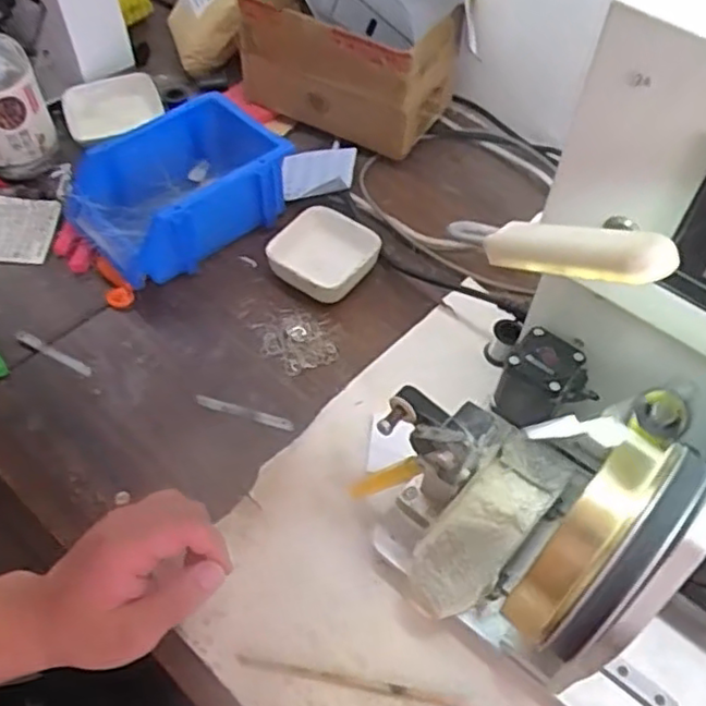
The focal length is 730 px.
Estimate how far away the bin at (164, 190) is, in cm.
67.9
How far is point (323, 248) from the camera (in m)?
0.656
